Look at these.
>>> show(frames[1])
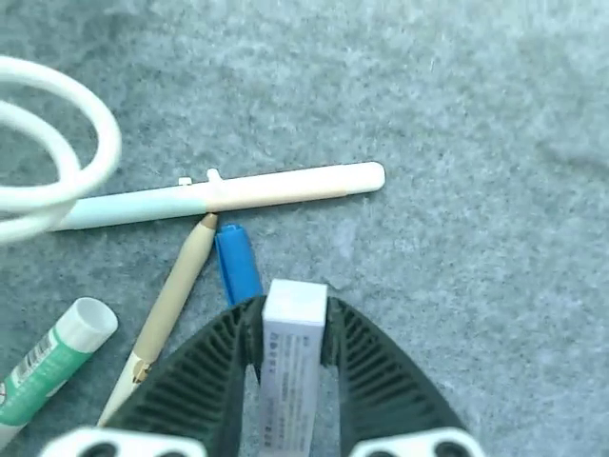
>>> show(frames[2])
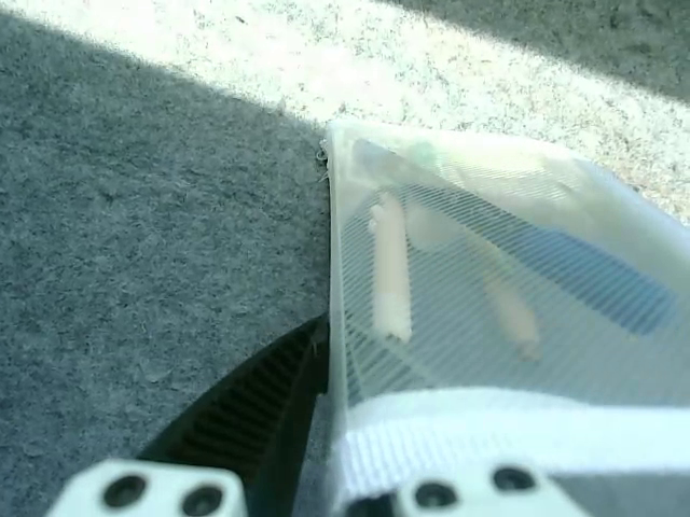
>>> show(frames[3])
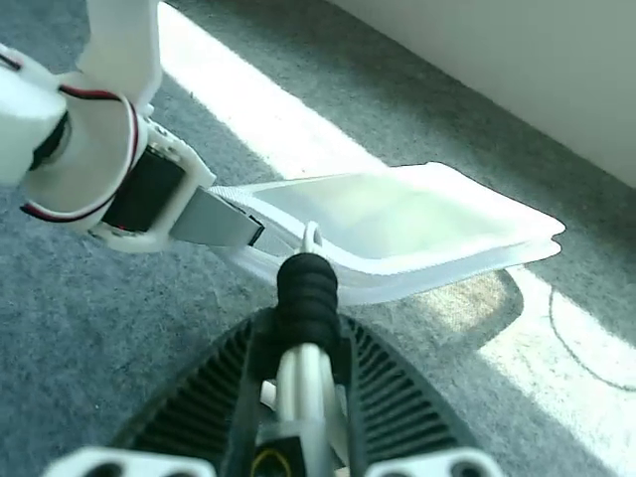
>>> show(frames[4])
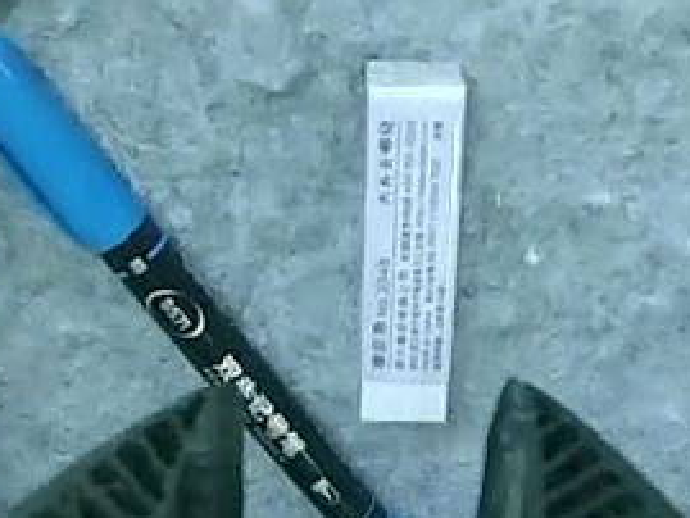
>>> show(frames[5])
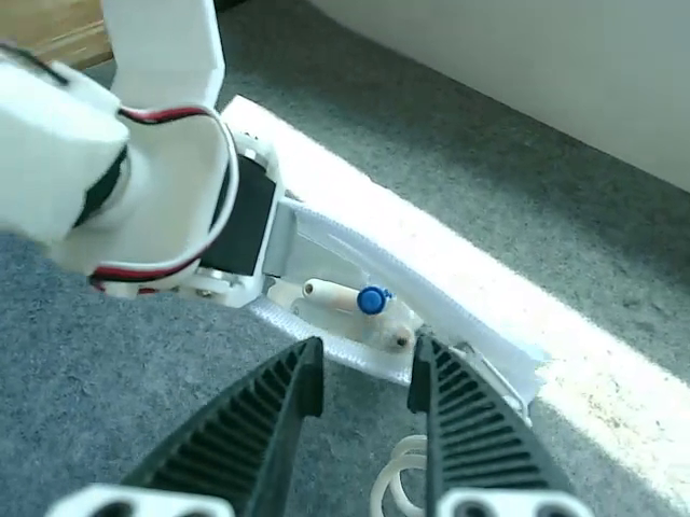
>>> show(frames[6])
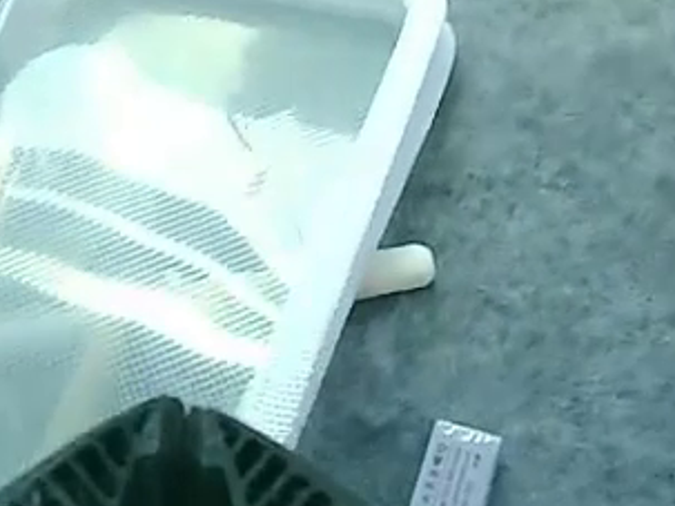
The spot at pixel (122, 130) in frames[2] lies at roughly 0.233 m from the camera.
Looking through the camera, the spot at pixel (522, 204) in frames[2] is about 0.235 m away.
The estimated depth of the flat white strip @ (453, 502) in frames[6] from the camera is 0.224 m.
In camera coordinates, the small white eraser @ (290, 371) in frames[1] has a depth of 0.120 m.
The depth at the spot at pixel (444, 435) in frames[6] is 0.229 m.
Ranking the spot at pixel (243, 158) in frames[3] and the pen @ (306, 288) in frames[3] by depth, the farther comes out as the spot at pixel (243, 158) in frames[3].
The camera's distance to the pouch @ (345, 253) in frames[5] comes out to 0.161 m.
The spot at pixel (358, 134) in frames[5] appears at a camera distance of 0.482 m.
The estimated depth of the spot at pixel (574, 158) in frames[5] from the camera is 0.451 m.
